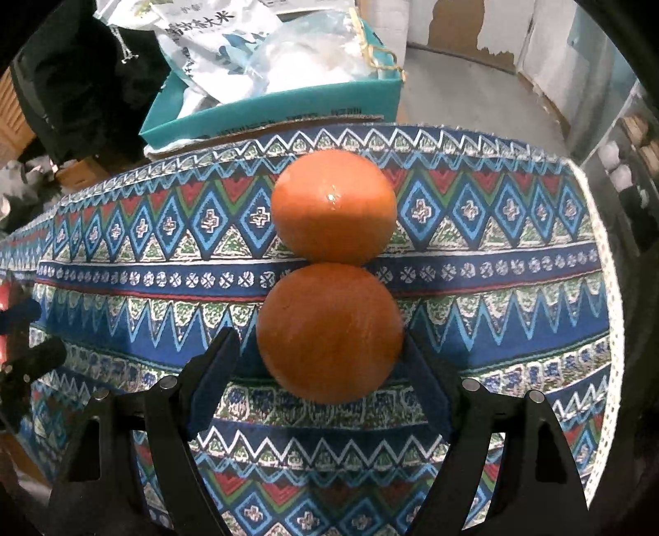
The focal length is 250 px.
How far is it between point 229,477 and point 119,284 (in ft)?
0.565

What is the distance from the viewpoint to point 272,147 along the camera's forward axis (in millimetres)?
165

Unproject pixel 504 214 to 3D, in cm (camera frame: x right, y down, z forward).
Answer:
(13.4, -3.8, 14.5)

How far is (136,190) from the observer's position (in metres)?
0.174

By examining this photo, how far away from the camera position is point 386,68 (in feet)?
0.720

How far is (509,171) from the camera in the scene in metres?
0.144

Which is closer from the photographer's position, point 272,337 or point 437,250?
point 272,337

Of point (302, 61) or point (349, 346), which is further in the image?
point (302, 61)

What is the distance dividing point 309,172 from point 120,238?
185mm

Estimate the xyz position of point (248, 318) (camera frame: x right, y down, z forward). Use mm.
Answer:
(-44, 32, 153)

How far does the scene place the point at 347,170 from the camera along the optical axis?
103 mm

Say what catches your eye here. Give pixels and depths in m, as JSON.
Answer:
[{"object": "patterned tabletop", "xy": [514, 296], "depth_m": 0.133}]

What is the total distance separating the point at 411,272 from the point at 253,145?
0.140 meters

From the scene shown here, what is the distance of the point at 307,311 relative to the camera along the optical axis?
0.092 m

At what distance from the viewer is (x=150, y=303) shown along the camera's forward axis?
0.526 ft

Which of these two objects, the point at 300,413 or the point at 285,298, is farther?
the point at 300,413

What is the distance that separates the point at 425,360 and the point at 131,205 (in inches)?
9.44

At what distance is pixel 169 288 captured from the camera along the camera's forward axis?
0.162 meters
